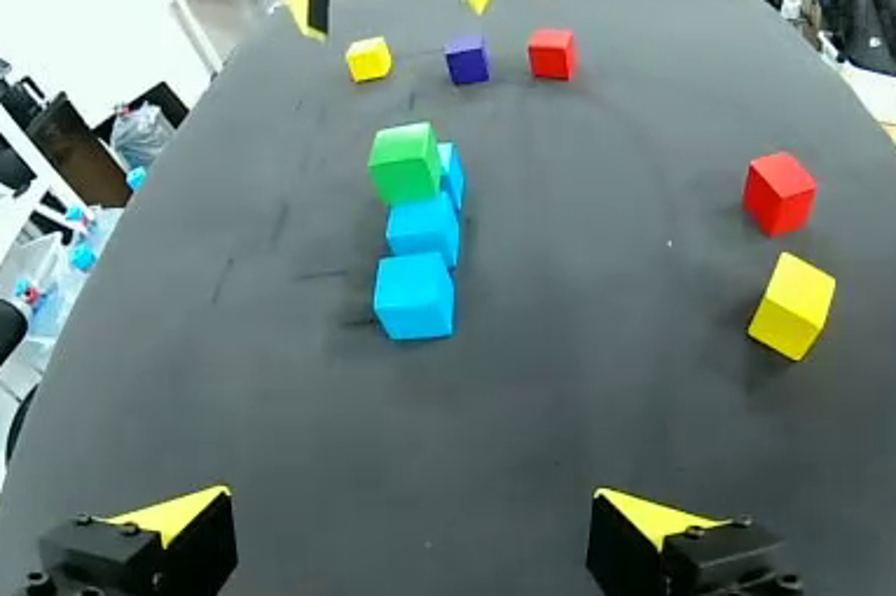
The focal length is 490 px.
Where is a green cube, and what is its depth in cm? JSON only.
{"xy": [403, 153], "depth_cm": 23.4}
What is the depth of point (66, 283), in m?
1.107
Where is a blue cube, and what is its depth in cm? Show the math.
Pixel: (415, 283)
Edges: (414, 255), (414, 337)
Apparent size = 337 - 255 = 82 px
True size ~ 3.9 cm
Distance from the camera = focal length * true size / apparent size = 490 * 3.9 / 82 = 23.3 cm
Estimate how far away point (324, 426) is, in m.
0.229
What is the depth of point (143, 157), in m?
1.788
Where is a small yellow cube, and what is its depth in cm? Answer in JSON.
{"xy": [368, 59], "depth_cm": 39.9}
